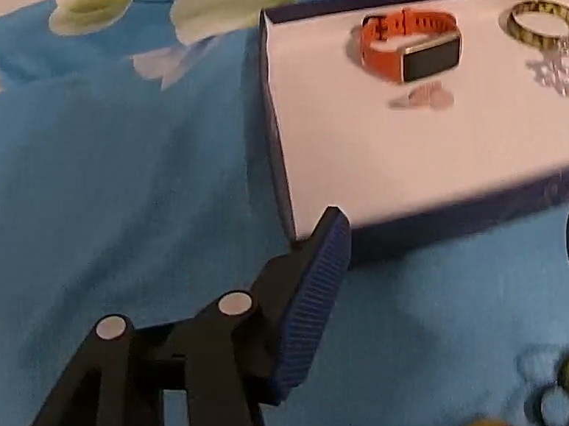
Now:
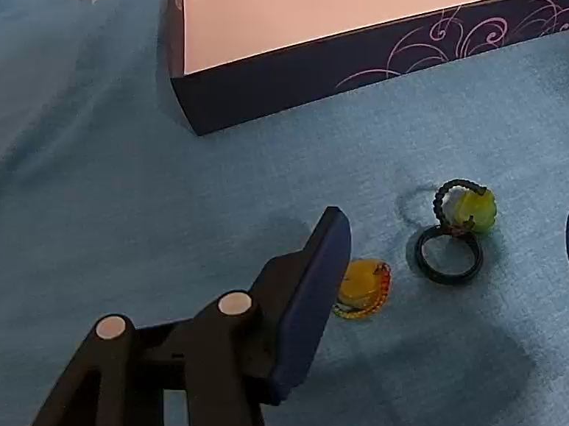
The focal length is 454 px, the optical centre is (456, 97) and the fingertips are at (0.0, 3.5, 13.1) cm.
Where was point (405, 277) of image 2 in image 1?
out of view
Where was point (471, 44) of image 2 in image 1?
out of view
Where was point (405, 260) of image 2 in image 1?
[523, 415]
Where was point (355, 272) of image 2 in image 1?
out of view
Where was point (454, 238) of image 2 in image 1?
[567, 395]
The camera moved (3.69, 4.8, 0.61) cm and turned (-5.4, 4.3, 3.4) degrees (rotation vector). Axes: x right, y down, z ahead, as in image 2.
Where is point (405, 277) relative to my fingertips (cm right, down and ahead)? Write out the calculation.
In image 1: out of view, so can't triangulate
Depth ≈ 13.6 cm
Right of the camera ≈ -1.6 cm
Down from the camera ≈ 5.7 cm
Offset = (right, down, depth) − fingertips = (-1.6, 5.7, 13.6) − (0.0, 3.5, 13.1) = (-1.6, 2.2, 0.5) cm
Is that point where the fingertips would close? no
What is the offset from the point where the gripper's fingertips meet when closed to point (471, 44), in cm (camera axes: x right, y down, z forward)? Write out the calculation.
In image 1: out of view, so can't triangulate
Depth ≈ 21.1 cm
Right of the camera = (x − centre x) × depth / focal length = (471 − 456) × 21.1 / 454 = 0.7 cm
Down from the camera = (y − centre y) × depth / focal length = (44 − 97) × 21.1 / 454 = -2.5 cm
Offset = (right, down, depth) − fingertips = (0.7, -2.5, 21.1) − (0.0, 3.5, 13.1) = (0.7, -6.0, 8.0) cm
Is that point where the fingertips would close? no
